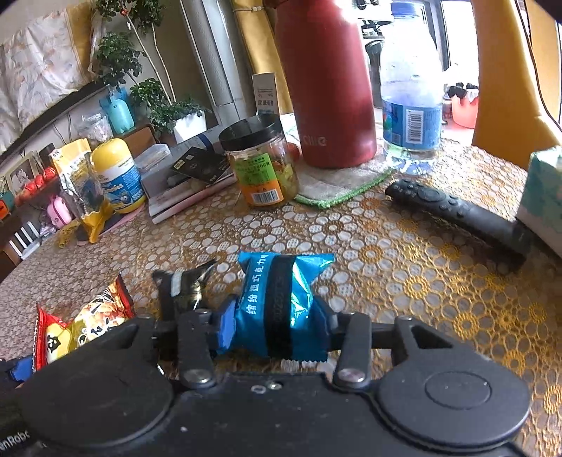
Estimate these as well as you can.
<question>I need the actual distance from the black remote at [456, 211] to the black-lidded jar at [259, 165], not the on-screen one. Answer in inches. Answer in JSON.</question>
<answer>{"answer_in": 7.0}</answer>
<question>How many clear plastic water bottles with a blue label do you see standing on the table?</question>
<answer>Just one.</answer>
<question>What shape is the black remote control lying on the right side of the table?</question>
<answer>It is long and narrow, like a slim bar.</answer>
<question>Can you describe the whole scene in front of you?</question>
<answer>You are looking across a table with a patterned, honeycomb-like cover, and a shiny blue wrapped packet sits between the black gripper parts in front. Behind it are a jar, a red flask, a water bottle, a remote control and various other household items. Further back there is a leafy green plant and a cluttered shelf along the wall.</answer>
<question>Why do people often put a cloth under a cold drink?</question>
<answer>It soaks up the water that forms on the outside, so the surface below stays dry.</answer>
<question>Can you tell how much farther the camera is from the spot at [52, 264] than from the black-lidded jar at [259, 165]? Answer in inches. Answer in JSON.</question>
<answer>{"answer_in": 3.3}</answer>
